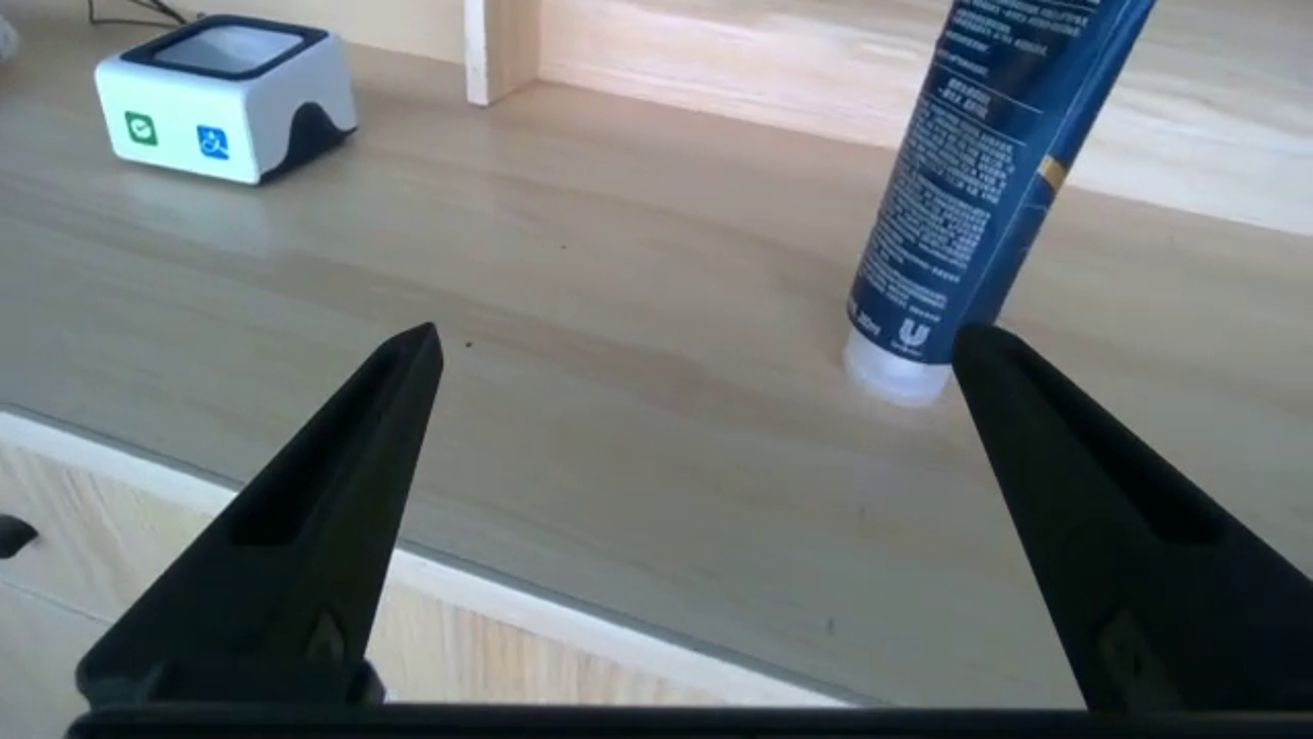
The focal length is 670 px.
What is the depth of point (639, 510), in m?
0.225
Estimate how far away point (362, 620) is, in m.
0.086
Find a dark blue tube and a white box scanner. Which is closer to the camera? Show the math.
Dark blue tube: at (985, 167), depth ≈ 21.2 cm
White box scanner: at (218, 93), depth ≈ 35.8 cm
Compare the depths: 21.2 < 35.8
Answer: dark blue tube
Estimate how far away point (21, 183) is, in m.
0.357
